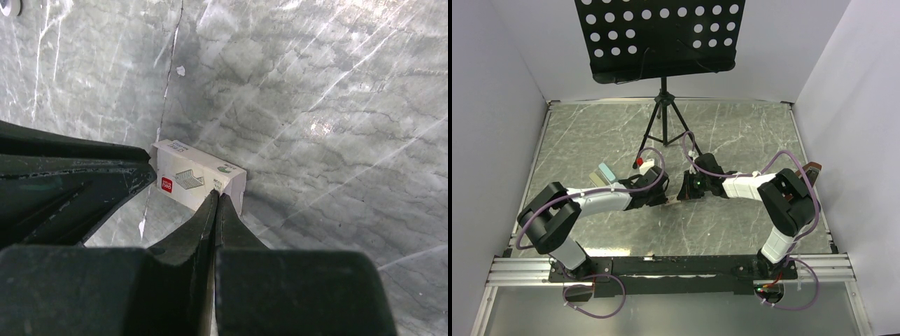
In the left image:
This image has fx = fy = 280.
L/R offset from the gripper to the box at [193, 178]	left by 14 millimeters
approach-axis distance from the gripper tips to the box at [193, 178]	11 millimeters
